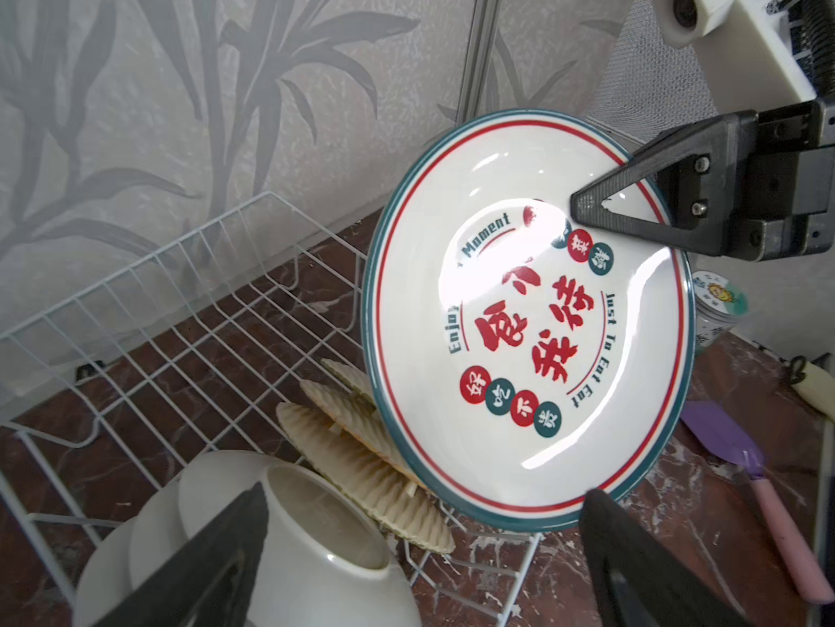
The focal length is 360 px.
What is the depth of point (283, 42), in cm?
43.4
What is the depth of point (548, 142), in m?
0.195
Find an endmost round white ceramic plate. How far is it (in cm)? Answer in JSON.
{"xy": [529, 323], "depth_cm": 20.2}
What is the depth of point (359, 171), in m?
0.645
